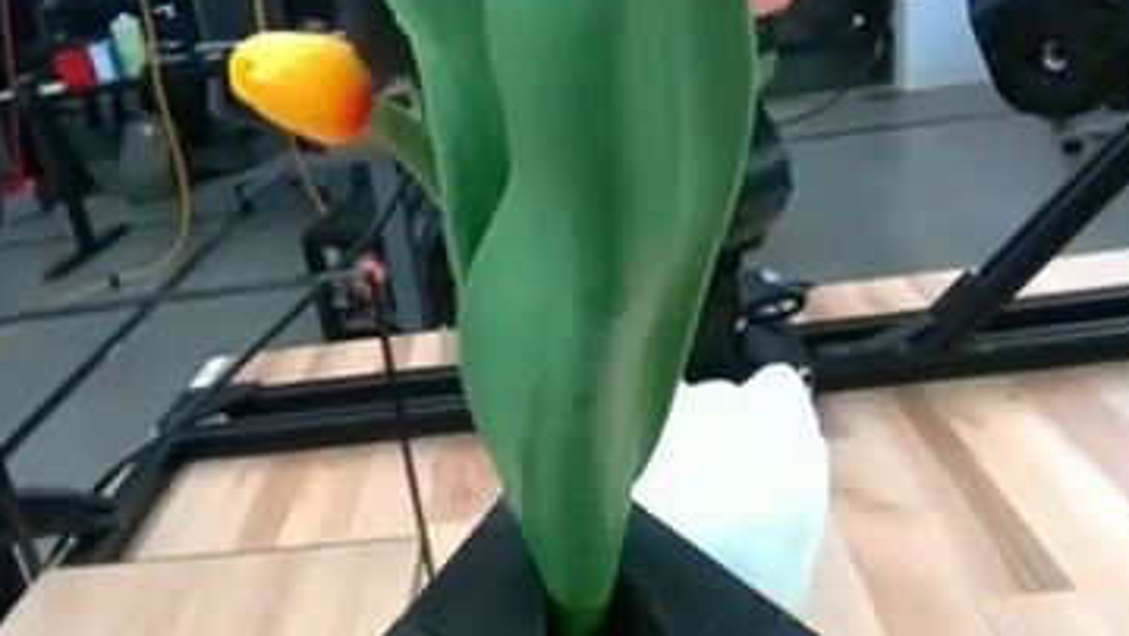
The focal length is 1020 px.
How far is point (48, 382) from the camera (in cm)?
318.6
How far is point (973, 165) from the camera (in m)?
3.495
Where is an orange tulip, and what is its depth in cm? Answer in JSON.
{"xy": [300, 80], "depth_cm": 29.9}
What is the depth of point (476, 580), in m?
0.081
